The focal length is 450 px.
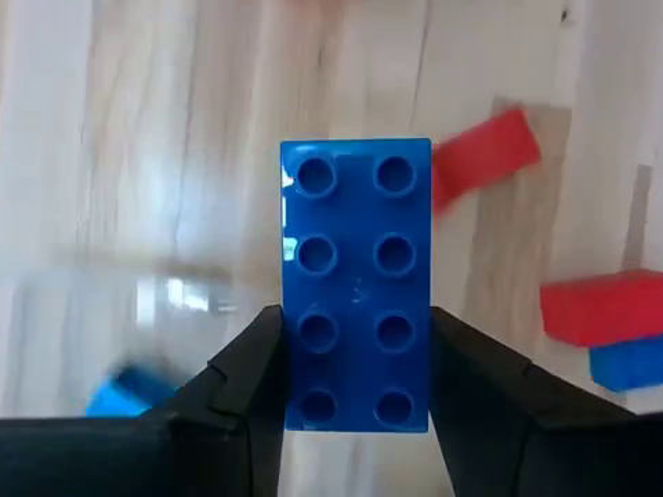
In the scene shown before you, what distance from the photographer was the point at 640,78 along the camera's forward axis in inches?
10.16

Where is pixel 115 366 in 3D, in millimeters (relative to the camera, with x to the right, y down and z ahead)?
(-120, 65, 241)

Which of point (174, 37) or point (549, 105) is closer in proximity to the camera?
point (174, 37)

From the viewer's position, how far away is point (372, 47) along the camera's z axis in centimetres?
24.2

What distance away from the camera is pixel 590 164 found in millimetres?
259

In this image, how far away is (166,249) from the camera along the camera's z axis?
23.9 centimetres

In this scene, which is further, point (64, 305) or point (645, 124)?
point (645, 124)

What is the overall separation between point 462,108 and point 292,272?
194 mm

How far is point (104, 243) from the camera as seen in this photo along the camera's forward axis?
0.772ft

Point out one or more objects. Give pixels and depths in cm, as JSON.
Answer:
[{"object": "blue eight-stud plastic brick", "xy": [358, 304], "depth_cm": 9.2}]

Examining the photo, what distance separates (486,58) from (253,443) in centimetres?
24.6

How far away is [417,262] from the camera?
0.092 metres

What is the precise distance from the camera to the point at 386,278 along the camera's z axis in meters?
0.092

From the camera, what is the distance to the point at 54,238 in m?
0.232

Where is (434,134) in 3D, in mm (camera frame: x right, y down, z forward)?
(56, -63, 249)

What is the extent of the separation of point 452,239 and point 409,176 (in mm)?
172

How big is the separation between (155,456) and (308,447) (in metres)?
0.241

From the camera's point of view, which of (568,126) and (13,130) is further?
(568,126)
